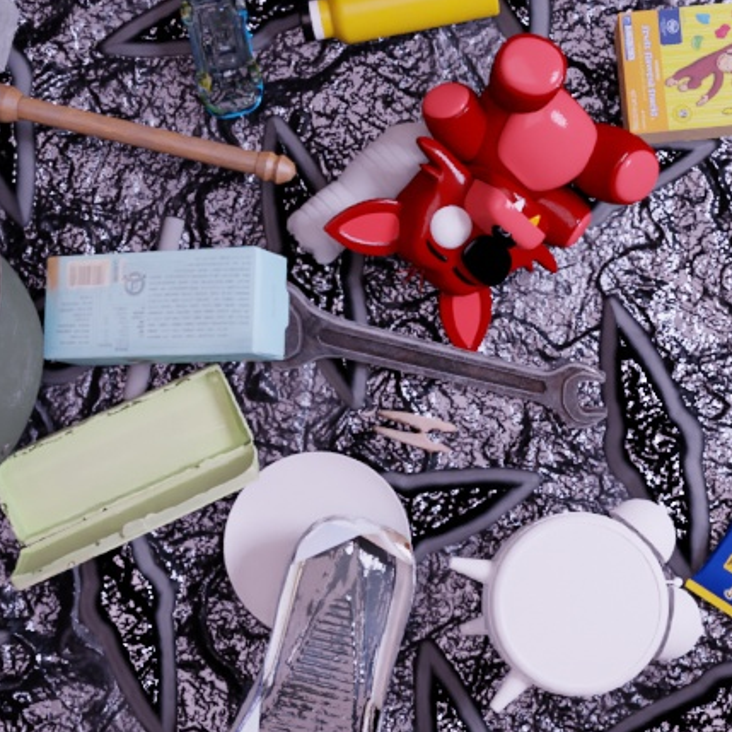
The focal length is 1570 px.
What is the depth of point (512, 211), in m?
1.04
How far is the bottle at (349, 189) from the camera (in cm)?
113.6
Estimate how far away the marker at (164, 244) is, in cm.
114.9
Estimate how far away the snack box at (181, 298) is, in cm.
110.5
